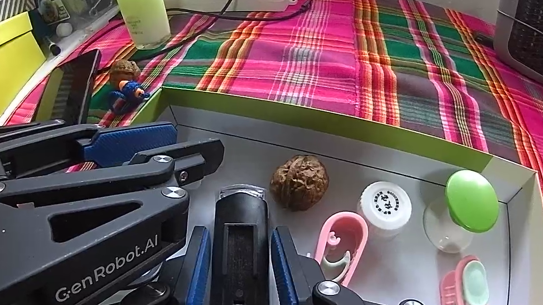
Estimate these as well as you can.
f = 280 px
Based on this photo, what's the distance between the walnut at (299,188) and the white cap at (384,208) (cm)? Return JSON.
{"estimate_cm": 4.2}
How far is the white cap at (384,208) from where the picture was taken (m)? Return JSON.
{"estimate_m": 0.117}
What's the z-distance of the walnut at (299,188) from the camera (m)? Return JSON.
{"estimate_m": 0.128}
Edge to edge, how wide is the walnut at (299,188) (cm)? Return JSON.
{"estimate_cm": 2.9}
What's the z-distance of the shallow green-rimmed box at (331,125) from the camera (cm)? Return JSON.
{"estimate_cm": 14.2}
